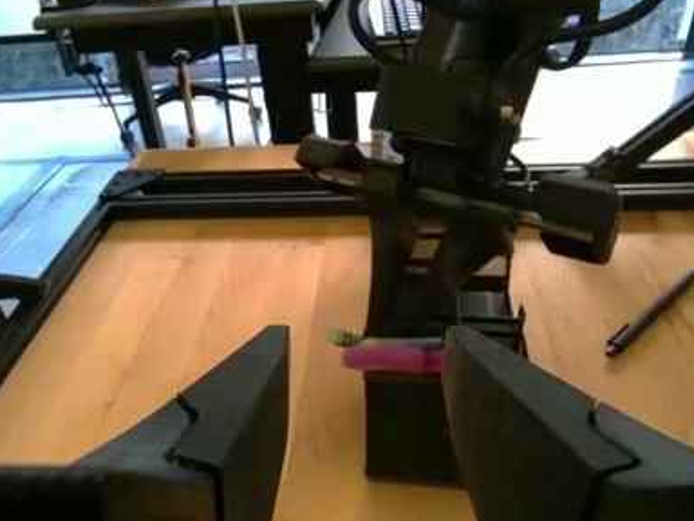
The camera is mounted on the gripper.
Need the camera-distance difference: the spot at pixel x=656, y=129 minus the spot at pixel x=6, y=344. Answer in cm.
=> ~8 cm
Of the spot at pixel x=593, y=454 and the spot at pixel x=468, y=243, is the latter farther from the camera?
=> Yep
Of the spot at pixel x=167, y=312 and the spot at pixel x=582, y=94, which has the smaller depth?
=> The spot at pixel x=167, y=312
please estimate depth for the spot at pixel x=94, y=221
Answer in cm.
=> ~61 cm
